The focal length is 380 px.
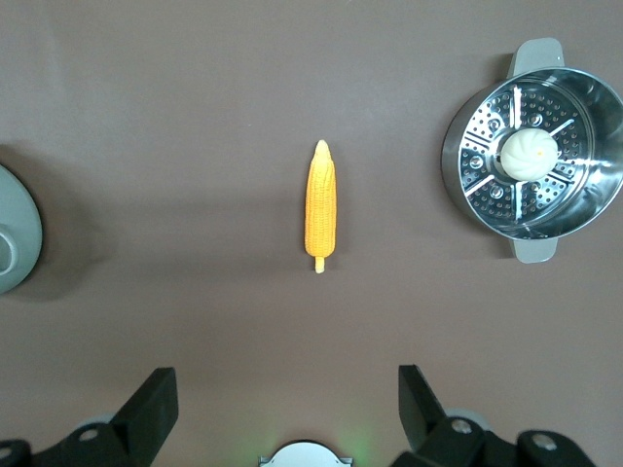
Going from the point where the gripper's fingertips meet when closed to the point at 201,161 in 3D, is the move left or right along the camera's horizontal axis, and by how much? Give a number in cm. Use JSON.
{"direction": "left", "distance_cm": 16.7}

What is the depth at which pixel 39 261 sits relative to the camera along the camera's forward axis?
25.42 inches

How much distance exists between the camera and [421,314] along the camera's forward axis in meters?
0.651

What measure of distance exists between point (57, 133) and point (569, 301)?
889mm

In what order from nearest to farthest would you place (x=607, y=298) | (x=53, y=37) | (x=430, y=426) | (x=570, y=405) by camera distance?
(x=430, y=426) < (x=53, y=37) < (x=607, y=298) < (x=570, y=405)

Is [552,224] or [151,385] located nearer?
[151,385]

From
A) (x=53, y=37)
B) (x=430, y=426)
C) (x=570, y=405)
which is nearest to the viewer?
(x=430, y=426)

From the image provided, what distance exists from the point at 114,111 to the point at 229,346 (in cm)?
43.5

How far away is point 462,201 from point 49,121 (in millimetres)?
645

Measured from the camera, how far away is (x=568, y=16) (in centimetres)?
53.4

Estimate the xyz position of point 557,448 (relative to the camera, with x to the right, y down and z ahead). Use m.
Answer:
(0.060, 0.053, 0.092)

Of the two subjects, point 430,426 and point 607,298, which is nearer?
point 430,426

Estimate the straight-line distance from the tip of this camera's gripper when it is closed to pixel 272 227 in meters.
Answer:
0.468

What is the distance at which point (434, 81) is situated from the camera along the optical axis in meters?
0.560

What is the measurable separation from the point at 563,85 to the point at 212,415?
79.8 centimetres

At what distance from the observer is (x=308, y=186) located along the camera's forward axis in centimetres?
58.2

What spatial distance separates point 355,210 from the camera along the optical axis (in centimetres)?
61.2

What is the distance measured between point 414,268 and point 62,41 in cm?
64.9

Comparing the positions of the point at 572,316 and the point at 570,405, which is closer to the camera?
the point at 572,316

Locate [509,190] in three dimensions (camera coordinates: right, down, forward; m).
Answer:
(0.311, -0.071, 0.595)

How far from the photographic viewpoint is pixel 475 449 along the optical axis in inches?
3.75

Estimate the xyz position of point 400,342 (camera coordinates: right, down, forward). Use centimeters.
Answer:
(15.3, 19.1, 66.4)

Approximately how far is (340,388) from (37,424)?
0.595m

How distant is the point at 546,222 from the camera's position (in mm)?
589

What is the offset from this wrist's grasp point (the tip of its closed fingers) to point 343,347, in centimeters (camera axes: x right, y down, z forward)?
(6.3, 14.1, 50.6)

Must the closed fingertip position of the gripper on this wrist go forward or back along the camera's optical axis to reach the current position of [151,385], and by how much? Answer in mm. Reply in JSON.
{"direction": "back", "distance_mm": 33}

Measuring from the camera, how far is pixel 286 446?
724mm
